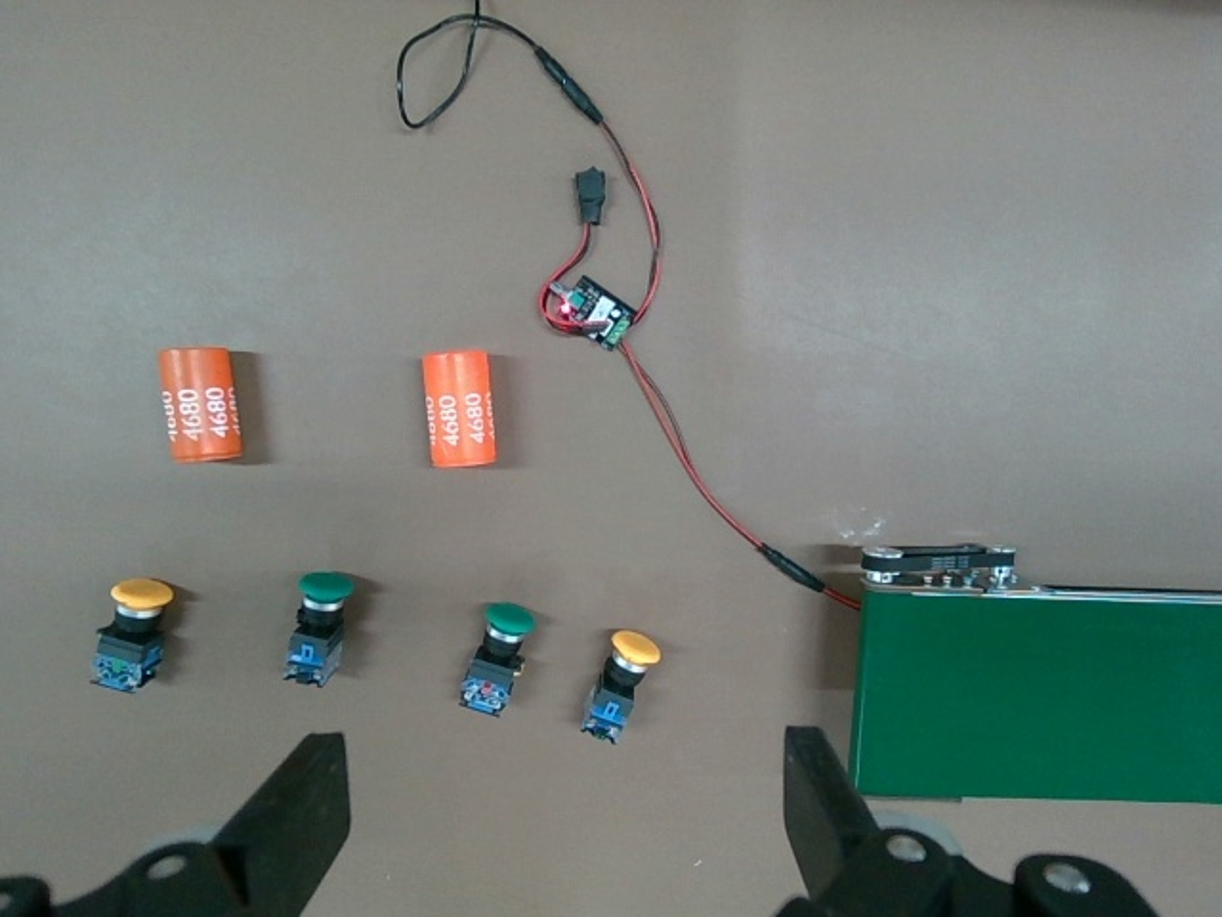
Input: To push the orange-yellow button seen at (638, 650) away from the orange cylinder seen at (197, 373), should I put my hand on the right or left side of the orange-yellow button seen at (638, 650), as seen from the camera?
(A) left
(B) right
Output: A
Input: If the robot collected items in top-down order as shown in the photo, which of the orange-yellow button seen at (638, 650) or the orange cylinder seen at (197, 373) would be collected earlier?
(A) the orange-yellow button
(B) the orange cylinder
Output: B
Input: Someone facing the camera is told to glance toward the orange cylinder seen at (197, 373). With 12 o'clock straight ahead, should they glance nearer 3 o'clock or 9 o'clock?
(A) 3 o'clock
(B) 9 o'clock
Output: A
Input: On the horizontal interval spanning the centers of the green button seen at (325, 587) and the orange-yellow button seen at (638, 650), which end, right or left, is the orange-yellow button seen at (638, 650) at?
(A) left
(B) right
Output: B
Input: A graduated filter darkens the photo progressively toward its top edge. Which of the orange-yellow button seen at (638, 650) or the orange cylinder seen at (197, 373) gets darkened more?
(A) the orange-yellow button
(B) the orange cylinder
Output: B
